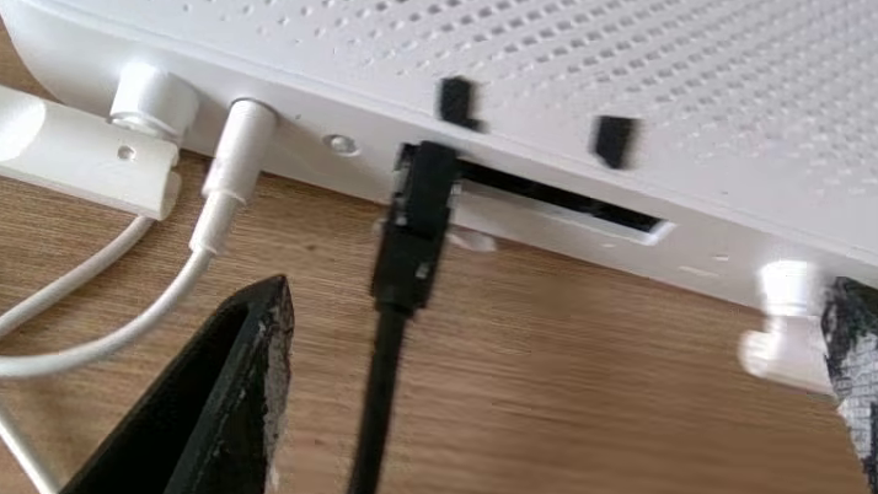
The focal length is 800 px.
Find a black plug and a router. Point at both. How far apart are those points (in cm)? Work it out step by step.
Black plug: at (428, 164), depth ≈ 13.6 cm
Router: at (669, 47), depth ≈ 15.1 cm
Difference across the image ≈ 5.1 cm
Depth difference = 15.1 - 13.6 = 1.5 cm
Distance = sqrt(difference across the image^2 + depth difference^2) = sqrt(5.1^2 + 1.5^2) = 5.3 cm
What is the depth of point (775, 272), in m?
0.159
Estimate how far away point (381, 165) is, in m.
0.150
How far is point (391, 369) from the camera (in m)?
0.142
